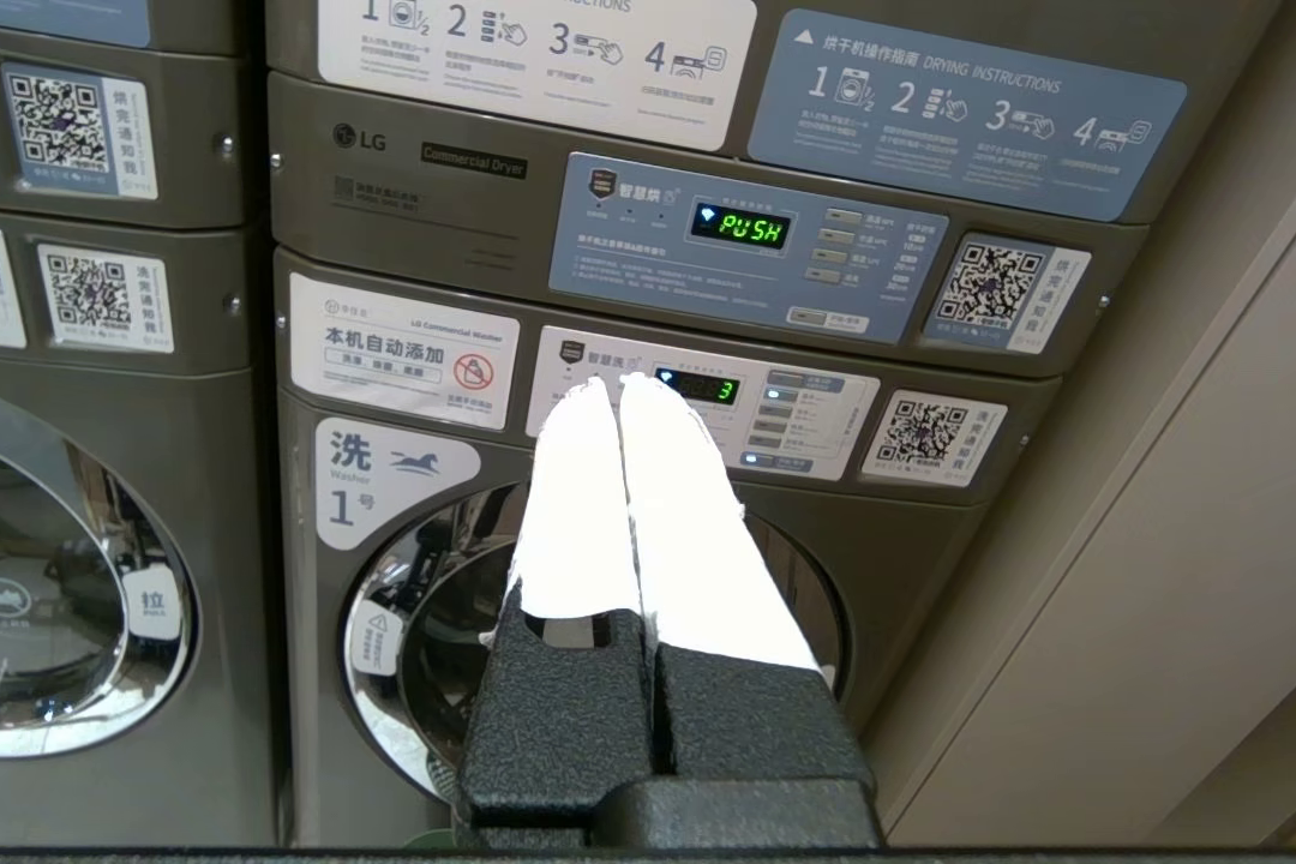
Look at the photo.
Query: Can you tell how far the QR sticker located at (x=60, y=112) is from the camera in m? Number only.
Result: 0.572
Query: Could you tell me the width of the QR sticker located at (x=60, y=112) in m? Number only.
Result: 0.064
